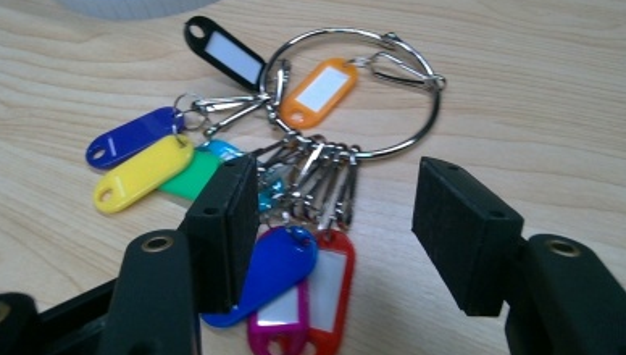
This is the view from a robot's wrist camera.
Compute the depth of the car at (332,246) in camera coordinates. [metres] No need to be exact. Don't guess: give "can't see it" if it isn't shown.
can't see it
I'm trying to tell which is farther from the camera, the point at (112,42) or the orange tag at (318,91). Don't guess: give "can't see it" if it isn't shown.
Ranking the point at (112,42) and the orange tag at (318,91) by depth, the farther comes out as the point at (112,42).
Give me the depth of the black tag. [metres] No need to be exact. Don't guess: give "can't see it" if it isn't shown.
The black tag is at a depth of 0.17 m.
Find a red tag and give the pixel. Don't guess: give "can't see it" if it isn't shown.
(328,289)
Point to a darker blue tag. Don't guess: give "can't see it" if it isn't shown.
(131,136)
